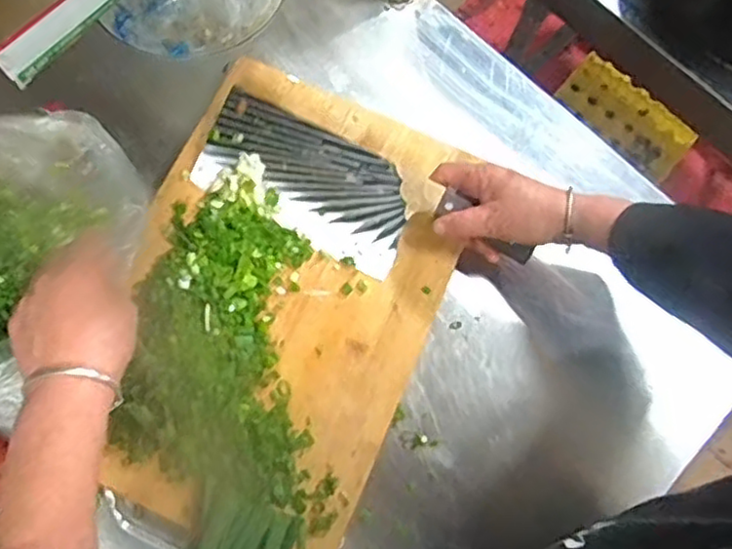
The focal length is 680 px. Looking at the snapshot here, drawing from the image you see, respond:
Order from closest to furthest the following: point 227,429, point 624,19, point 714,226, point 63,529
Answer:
1. point 63,529
2. point 714,226
3. point 227,429
4. point 624,19

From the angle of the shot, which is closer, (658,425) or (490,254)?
(490,254)

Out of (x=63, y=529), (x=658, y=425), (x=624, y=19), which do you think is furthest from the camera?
(x=624, y=19)

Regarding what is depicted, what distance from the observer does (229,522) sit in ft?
1.828

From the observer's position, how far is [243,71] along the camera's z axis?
65.1cm

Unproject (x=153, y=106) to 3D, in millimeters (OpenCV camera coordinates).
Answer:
(-229, -181, 713)

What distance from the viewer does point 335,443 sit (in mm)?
584

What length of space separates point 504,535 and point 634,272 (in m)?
0.248

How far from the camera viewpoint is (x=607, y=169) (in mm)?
694

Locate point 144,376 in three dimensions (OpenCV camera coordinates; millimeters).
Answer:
(-182, 82, 569)

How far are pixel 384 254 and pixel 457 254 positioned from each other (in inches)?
2.60

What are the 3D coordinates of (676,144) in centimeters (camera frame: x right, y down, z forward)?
(68.5, -28.9, 148.6)

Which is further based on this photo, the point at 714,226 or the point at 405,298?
the point at 405,298

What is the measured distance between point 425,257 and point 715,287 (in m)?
0.234

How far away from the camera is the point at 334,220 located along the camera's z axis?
0.619m

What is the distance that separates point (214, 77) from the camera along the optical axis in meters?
0.714

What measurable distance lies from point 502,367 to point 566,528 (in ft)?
0.457

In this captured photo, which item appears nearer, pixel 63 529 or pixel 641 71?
pixel 63 529

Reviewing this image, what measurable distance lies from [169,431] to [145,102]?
1.149ft

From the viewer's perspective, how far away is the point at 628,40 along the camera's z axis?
34.83 inches

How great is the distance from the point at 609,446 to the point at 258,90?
46.8 centimetres

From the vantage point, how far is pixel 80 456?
1.349 ft

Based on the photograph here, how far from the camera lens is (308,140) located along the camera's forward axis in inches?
23.99
